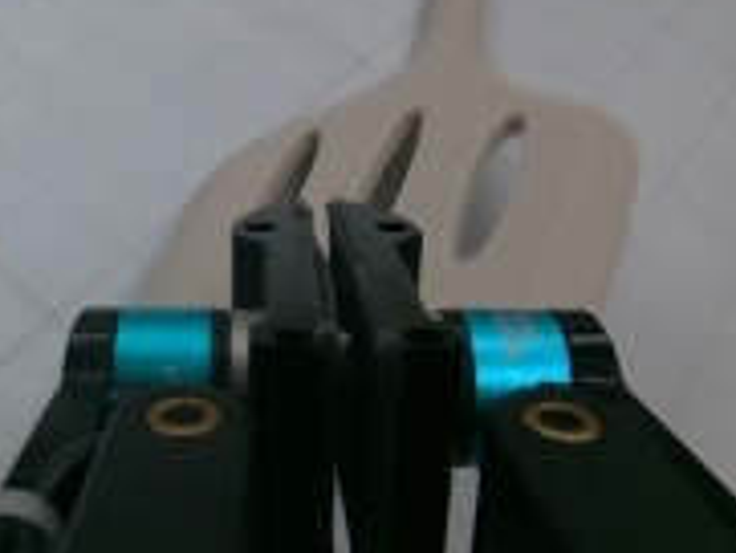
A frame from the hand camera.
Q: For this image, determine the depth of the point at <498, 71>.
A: about 21.9 cm
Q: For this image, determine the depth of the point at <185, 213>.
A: about 17.5 cm
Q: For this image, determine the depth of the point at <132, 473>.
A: about 6.2 cm
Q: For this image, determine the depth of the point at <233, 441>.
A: about 6.7 cm
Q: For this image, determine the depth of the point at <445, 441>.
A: about 8.1 cm
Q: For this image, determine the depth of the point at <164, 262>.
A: about 16.6 cm
